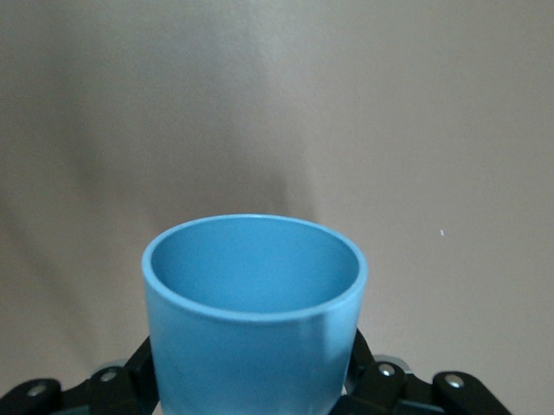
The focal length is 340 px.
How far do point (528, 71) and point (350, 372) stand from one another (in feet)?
0.785

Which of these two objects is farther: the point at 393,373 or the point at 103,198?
the point at 103,198

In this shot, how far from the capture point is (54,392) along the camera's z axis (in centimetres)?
10.2

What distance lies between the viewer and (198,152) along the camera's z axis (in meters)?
0.215

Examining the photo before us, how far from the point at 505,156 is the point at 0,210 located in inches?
13.21

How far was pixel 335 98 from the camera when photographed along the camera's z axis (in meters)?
0.221

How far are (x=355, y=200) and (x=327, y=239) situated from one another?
0.092 m

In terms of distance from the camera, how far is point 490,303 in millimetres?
239

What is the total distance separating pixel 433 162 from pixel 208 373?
200mm

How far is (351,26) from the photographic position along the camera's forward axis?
21.8 centimetres

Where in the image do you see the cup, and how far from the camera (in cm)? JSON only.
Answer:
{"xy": [256, 328], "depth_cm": 8.9}

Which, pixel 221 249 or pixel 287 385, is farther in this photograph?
pixel 221 249

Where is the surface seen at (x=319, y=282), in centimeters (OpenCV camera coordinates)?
(1.7, 3.2, 14.4)

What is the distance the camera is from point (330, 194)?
224 millimetres

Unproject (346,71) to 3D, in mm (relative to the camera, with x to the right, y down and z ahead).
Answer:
(45, -91, 220)

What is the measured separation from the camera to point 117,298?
8.47 inches

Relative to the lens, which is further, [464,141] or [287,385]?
[464,141]

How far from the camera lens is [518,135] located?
9.20 inches
